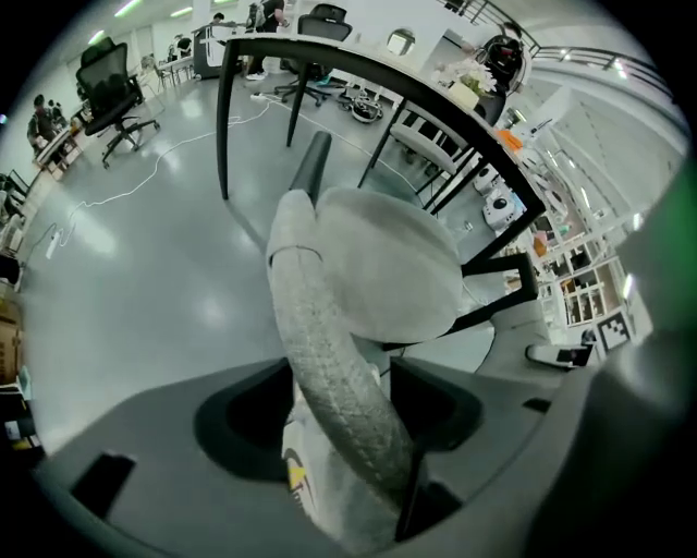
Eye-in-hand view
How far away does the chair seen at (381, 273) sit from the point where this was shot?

32.3 centimetres

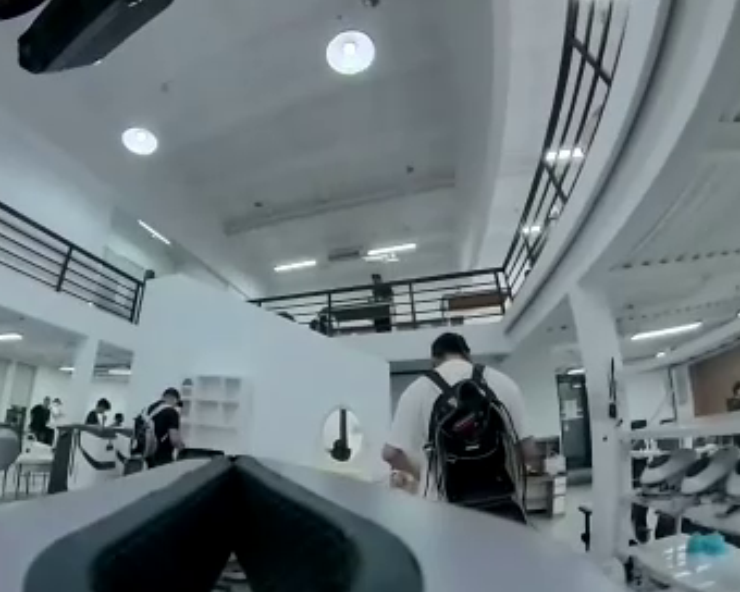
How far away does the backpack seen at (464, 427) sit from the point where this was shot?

122.6 centimetres

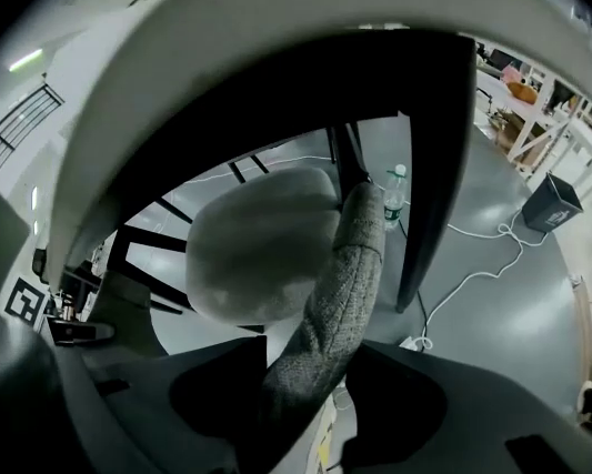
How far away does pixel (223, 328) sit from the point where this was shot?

75.8 centimetres

